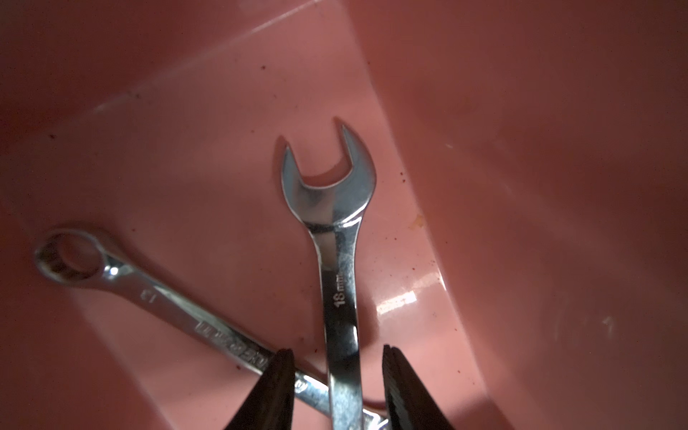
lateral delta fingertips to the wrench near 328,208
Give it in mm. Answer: Close to 5mm left.
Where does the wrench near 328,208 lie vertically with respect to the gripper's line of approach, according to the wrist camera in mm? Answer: Around 51mm up, I think.
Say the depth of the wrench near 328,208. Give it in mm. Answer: Roughly 92mm.
